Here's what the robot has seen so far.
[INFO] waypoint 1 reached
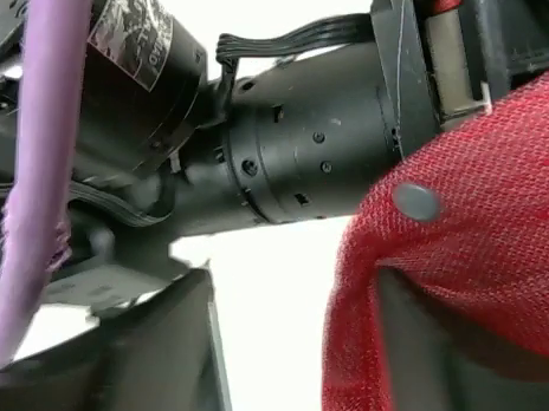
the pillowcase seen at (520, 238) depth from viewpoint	9.9 cm
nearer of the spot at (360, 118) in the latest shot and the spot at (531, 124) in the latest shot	the spot at (531, 124) in the latest shot
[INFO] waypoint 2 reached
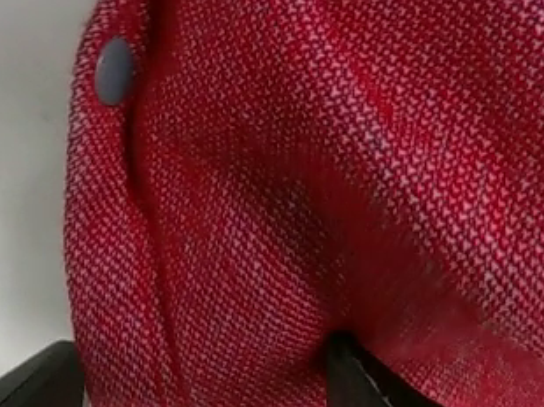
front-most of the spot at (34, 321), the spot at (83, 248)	the spot at (83, 248)
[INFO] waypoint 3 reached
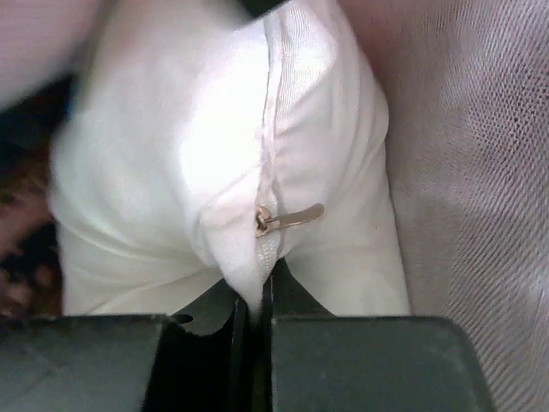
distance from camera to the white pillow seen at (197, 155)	9.9 cm
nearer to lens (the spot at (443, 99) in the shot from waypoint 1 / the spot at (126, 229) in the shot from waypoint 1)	the spot at (443, 99) in the shot from waypoint 1
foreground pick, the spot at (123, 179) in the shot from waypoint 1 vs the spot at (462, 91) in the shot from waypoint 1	the spot at (462, 91) in the shot from waypoint 1
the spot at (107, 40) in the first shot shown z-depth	11.4 cm
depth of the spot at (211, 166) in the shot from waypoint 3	9.8 cm
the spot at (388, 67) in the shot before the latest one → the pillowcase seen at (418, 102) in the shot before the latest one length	0.8 cm
